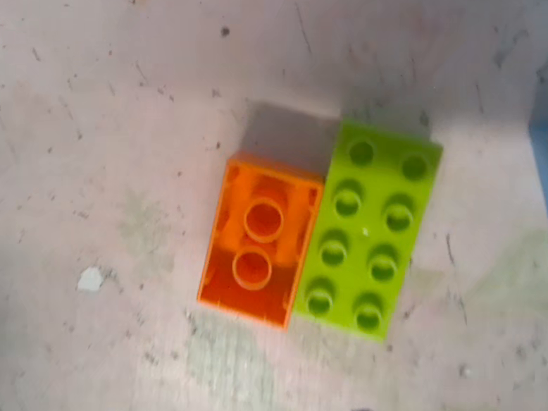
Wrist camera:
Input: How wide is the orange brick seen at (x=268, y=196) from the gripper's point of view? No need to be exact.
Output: Roughly 3 centimetres.
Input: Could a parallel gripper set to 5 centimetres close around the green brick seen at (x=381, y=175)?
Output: yes
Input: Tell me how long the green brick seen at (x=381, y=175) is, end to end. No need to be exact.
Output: close to 6 centimetres
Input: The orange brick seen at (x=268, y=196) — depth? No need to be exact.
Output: 16 centimetres from the camera.
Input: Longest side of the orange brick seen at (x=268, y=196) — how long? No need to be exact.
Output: Approximately 5 centimetres.
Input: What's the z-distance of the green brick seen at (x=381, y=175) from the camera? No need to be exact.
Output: Somewhere near 15 centimetres.
